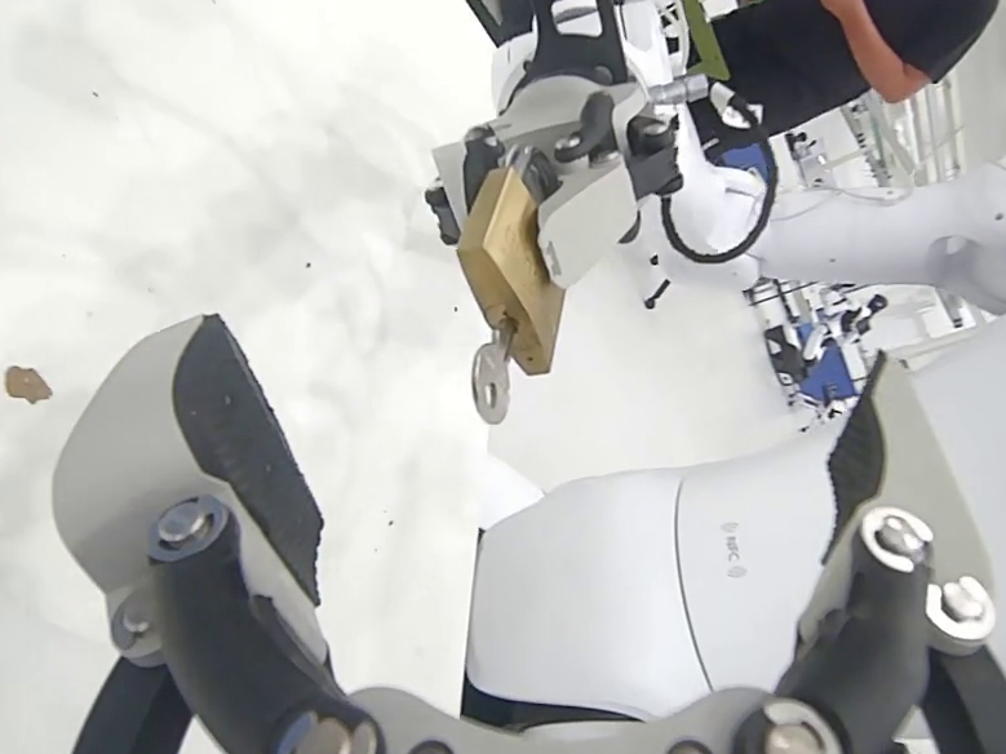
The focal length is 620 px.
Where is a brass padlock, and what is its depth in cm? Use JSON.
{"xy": [512, 267], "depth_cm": 14.6}
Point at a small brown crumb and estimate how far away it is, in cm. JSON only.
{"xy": [27, 384], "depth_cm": 19.3}
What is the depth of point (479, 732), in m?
0.060
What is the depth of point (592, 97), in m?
0.202
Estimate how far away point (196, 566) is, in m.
0.068
